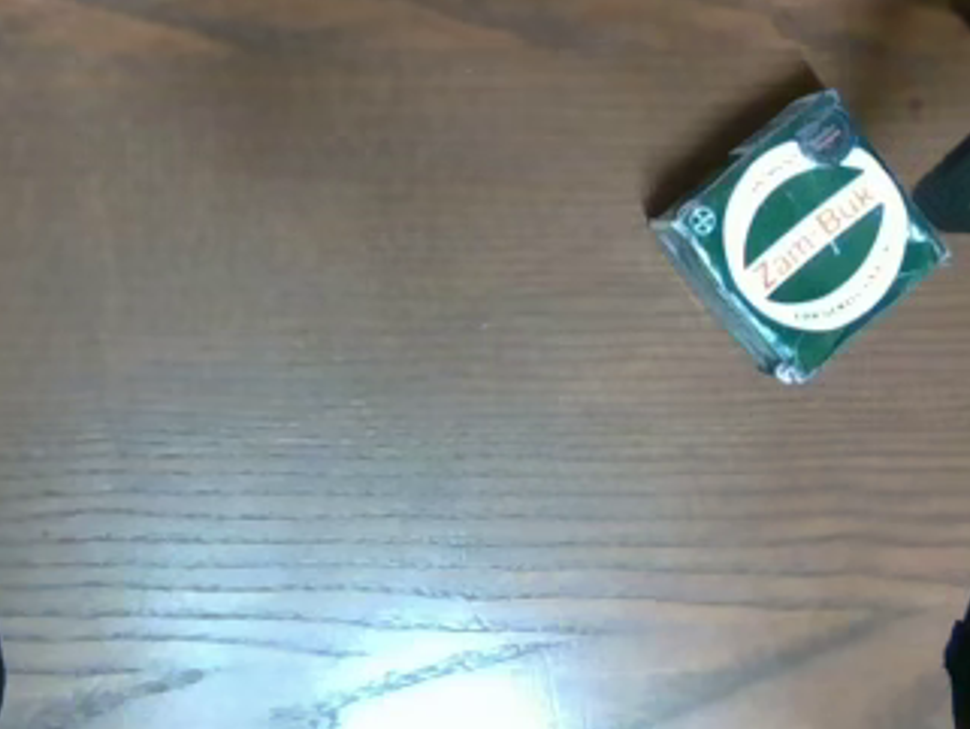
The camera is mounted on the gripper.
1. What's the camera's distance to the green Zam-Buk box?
28.4 centimeters
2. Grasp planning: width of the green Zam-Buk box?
6.4 centimeters
